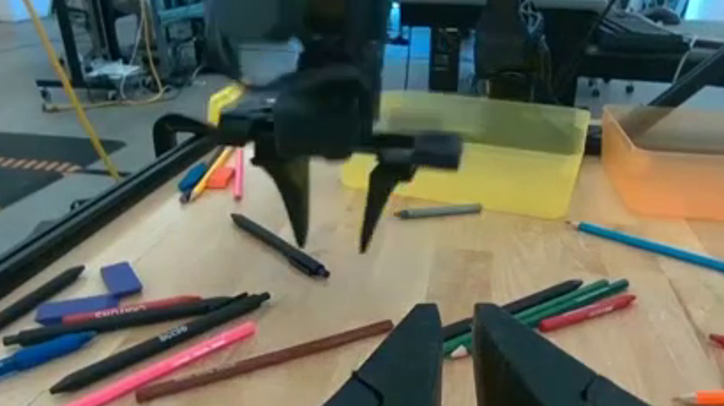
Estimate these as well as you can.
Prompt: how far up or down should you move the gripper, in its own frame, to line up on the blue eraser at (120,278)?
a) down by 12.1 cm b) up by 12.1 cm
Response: a

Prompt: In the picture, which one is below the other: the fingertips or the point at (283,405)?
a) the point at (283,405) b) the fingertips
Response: a

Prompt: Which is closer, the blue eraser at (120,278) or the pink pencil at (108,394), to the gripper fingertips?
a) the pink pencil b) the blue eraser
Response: a

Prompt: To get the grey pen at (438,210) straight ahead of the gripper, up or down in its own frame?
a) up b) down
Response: b

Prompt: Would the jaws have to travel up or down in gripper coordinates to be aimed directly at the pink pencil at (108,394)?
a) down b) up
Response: a

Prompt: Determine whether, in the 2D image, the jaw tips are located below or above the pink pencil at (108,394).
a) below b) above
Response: b

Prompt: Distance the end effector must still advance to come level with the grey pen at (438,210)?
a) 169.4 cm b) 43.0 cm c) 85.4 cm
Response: b

